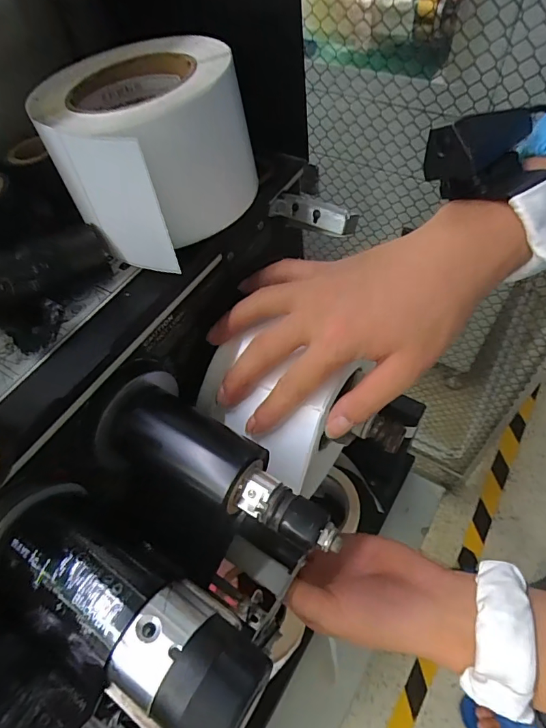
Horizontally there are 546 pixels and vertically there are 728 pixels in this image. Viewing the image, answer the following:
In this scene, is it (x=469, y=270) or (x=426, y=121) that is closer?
(x=469, y=270)

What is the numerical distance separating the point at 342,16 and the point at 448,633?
1.960 feet

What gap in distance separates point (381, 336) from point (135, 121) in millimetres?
175

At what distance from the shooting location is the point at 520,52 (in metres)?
0.428

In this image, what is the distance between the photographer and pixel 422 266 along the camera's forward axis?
9.91 inches

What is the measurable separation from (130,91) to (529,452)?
1278 mm

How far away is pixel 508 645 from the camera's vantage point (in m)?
0.266

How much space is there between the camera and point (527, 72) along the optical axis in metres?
0.440

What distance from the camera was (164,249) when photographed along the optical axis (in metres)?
0.258

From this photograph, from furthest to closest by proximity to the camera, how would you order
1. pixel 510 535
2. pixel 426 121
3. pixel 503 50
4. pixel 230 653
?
pixel 510 535
pixel 426 121
pixel 503 50
pixel 230 653

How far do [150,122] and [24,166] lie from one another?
4.71 inches

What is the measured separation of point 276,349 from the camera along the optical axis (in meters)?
0.284

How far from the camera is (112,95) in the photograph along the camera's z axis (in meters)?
0.299

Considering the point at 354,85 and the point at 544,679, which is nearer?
the point at 544,679

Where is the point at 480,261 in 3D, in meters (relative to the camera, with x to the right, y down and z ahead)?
(0.117, -0.058, 0.249)

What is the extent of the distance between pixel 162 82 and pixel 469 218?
221 mm

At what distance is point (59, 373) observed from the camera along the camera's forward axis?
279 millimetres

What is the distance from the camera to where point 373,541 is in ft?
1.171

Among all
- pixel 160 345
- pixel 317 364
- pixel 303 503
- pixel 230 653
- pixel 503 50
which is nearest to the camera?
pixel 230 653

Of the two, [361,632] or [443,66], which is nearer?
[361,632]

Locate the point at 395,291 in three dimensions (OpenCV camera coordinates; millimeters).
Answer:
(70, -41, 252)

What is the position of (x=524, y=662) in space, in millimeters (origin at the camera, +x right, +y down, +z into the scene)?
(148, 175, 260)

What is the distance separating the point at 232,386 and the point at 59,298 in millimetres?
120
